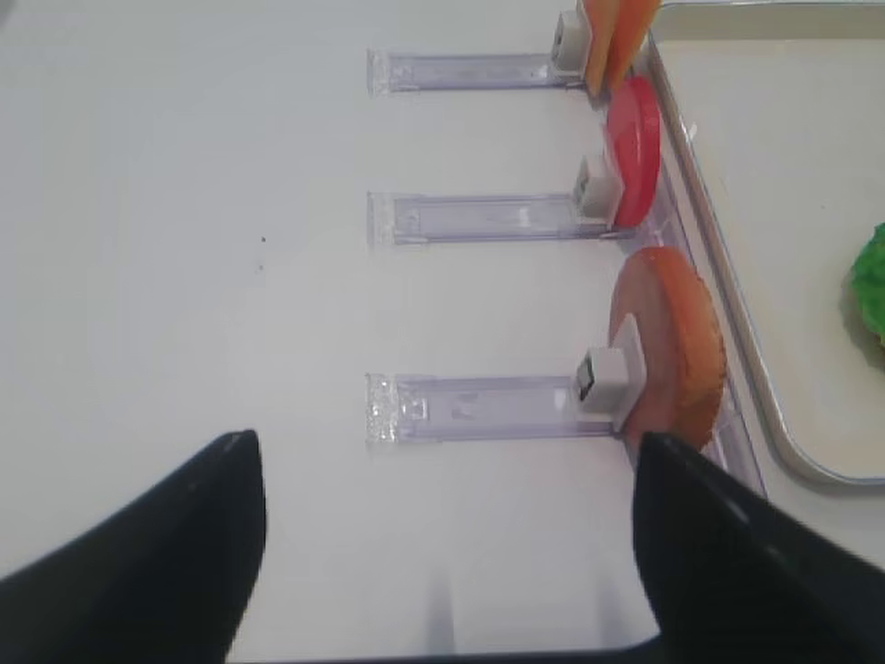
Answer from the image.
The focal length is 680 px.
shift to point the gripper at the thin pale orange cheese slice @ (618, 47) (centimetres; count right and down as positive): +11.7, -6.2
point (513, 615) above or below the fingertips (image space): below
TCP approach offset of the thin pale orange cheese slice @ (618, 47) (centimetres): 37.0
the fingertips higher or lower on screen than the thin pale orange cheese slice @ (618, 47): lower
